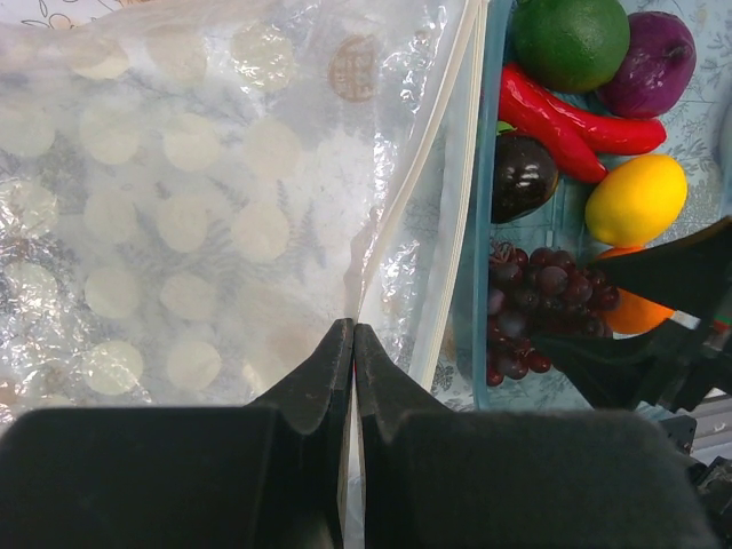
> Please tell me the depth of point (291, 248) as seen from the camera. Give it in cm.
30.4 cm
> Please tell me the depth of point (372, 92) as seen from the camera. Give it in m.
0.303 m
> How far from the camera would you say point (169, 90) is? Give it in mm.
257 mm
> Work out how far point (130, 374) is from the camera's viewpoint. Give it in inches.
11.0 in
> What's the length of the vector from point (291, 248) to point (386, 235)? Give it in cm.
7.3 cm
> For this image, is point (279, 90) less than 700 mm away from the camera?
Yes
